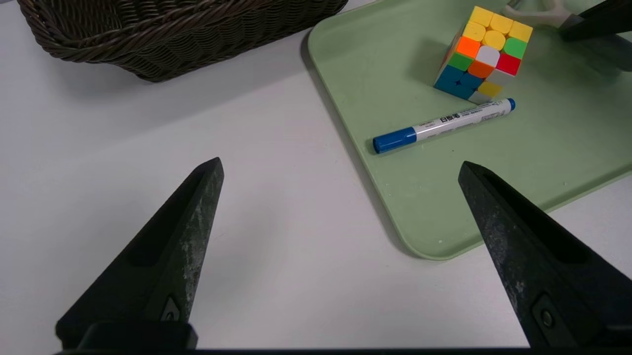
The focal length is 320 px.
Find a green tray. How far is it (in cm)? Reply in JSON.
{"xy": [556, 148], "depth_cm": 30.8}
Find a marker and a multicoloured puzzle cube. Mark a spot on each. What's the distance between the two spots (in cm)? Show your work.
Marker: pixel (494, 109), depth: about 30.1 cm
Multicoloured puzzle cube: pixel (486, 52), depth: about 27.2 cm
Difference in the image plane: about 4.9 cm
Depth difference = 30.1 - 27.2 = 2.9 cm
Total distance = sqrt(difference in the image plane^2 + depth difference^2) = sqrt(4.9^2 + 2.9^2) = 5.7 cm
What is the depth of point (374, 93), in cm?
32.4
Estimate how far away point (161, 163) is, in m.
0.305
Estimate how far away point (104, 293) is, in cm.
6.5
